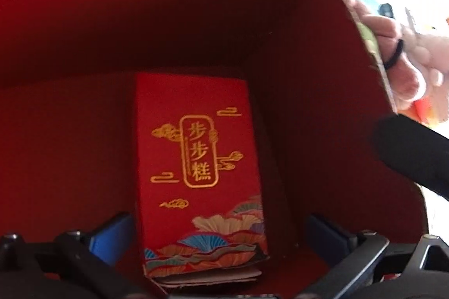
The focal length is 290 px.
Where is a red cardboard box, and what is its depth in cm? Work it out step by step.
Location: (201, 212)
Endpoints: (138, 182), (257, 171)
Apparent size = sqrt((257 - 138)^2 + (182 - 171)^2) = 120 px
Actual size: about 7.9 cm
Distance from the camera = focal length * actual size / apparent size = 290 * 7.9 / 120 = 19.1 cm
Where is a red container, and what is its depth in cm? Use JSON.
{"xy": [27, 44], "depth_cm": 15.5}
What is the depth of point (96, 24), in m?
0.164
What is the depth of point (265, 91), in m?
0.245
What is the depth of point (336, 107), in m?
0.181
